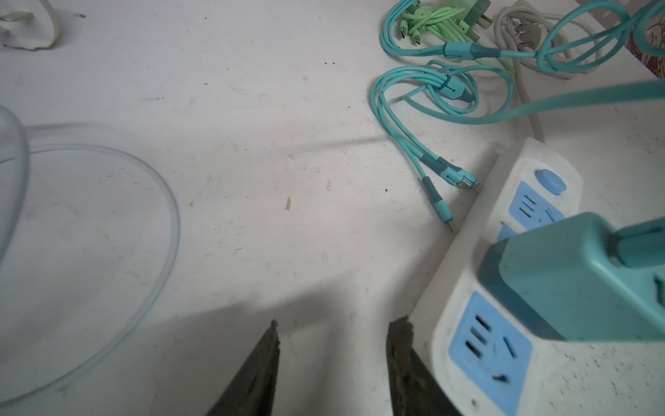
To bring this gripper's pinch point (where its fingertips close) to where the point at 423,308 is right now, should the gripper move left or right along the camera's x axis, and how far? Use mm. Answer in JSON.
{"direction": "right", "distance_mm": 50}

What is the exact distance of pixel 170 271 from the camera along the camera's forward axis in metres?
0.111

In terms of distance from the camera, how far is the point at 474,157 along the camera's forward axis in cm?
19.9

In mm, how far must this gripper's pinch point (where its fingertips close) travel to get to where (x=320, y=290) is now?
31

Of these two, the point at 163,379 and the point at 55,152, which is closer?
the point at 163,379

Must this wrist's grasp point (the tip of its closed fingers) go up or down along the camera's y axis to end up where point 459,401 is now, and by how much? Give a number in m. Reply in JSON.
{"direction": "down", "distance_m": 0.022}

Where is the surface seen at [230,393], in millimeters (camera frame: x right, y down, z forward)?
(-27, 48, 63)

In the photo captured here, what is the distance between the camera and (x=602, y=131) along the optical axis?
0.274 m

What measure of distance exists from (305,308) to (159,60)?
182 mm

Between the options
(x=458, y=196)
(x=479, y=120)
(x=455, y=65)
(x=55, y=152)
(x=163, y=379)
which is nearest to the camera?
(x=163, y=379)

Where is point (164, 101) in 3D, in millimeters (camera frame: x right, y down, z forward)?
(-107, -61, 149)

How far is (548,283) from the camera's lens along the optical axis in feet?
0.292

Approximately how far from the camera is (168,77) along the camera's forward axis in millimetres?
158

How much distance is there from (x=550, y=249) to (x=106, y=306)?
0.600ft

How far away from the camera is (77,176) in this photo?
0.389 feet

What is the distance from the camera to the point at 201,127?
0.148 m

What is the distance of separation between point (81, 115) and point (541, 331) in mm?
258

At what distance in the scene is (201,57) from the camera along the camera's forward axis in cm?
17.2

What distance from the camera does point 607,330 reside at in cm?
8.5

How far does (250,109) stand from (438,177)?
146mm

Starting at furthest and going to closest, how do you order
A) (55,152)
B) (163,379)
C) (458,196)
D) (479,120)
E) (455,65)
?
(455,65) → (479,120) → (458,196) → (55,152) → (163,379)

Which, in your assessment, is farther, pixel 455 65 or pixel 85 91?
pixel 455 65

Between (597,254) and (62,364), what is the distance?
19.7cm

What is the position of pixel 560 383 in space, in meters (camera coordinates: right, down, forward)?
(0.132, 0.097, 0.134)

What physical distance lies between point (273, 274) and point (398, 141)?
128 millimetres

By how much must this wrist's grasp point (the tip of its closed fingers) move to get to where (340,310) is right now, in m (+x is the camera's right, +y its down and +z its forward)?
(0.006, 0.001, 0.028)
